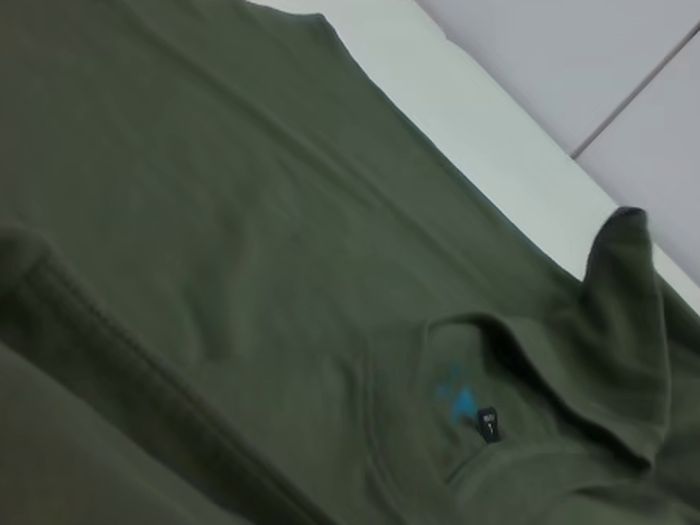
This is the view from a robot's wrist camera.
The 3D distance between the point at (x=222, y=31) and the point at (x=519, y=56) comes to 50.7 centimeters.
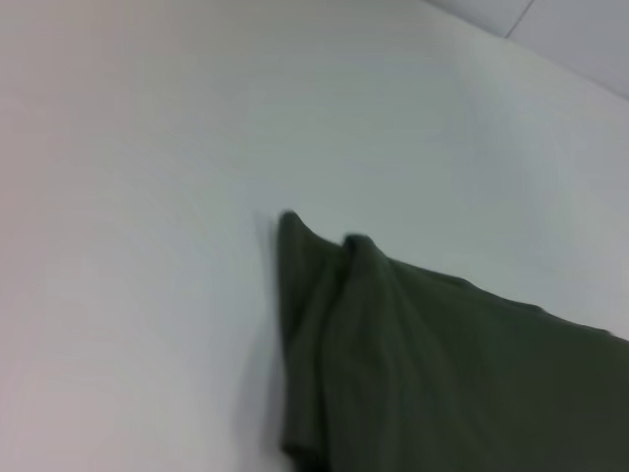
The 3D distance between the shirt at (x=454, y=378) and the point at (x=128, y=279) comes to 18.7 centimeters.
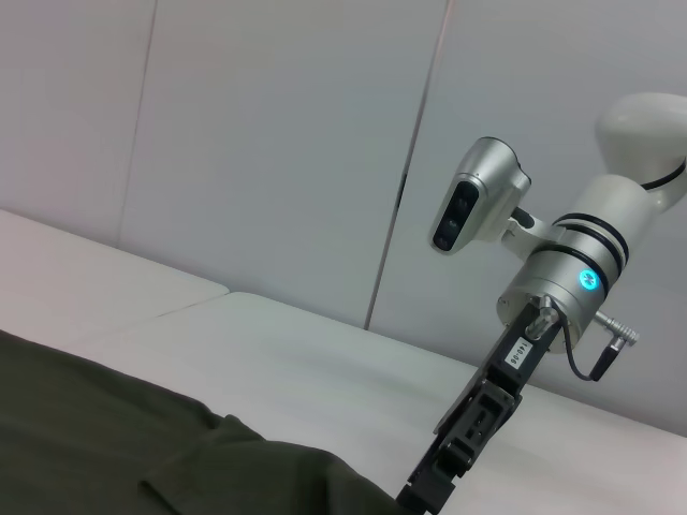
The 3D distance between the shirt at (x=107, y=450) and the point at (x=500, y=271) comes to 50.4 centimeters.
